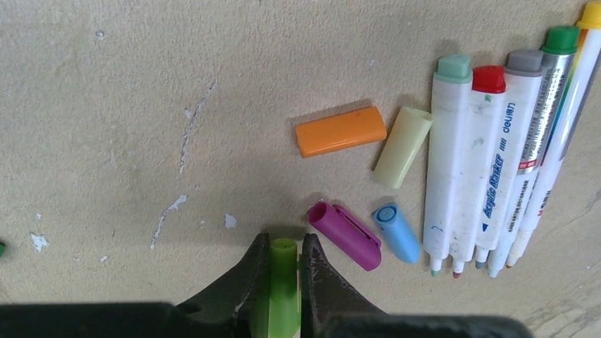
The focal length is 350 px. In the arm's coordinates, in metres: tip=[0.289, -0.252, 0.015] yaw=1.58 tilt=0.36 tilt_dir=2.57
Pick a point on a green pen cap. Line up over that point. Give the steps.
Green pen cap: at (564, 35)
Going straight down, the gripper lands at: (292, 239)
Gap right in the image ≈ 0.095 m
Gap up in the image ≈ 0.081 m
Image right, in the arm's axes = (cos(yaw), sin(yaw)) = (cos(1.58), sin(1.58)) = (-0.009, 1.000)
Image up, in the arm's axes = (-sin(yaw), cos(yaw)) = (-1.000, -0.009)
Move = gap right · image right + gap up · image up = 0.095 · (-0.009, 1.000) + 0.081 · (-1.000, -0.009) = (-0.082, 0.094) m
Goal = tip + move = (0.289, -0.252) + (-0.082, 0.094) = (0.207, -0.158) m
Distance to move = √((-0.082)² + 0.094²) = 0.125 m
Lined up before the move (within 0.02 m)? 0.125 ≥ 0.02, so no
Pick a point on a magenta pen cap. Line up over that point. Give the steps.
Magenta pen cap: at (338, 224)
Going straight down, the gripper lands at: (292, 239)
Gap right in the image ≈ 0.019 m
Gap up in the image ≈ 0.009 m
Image right, in the arm's axes = (cos(yaw), sin(yaw)) = (cos(1.58), sin(1.58)) = (-0.009, 1.000)
Image up, in the arm's axes = (-sin(yaw), cos(yaw)) = (-1.000, -0.009)
Move = gap right · image right + gap up · image up = 0.019 · (-0.009, 1.000) + 0.009 · (-1.000, -0.009) = (-0.009, 0.019) m
Goal = tip + move = (0.289, -0.252) + (-0.009, 0.019) = (0.280, -0.233) m
Distance to move = √((-0.009)² + 0.019²) = 0.021 m
Lined up before the move (within 0.02 m)? 0.021 ≥ 0.02, so no
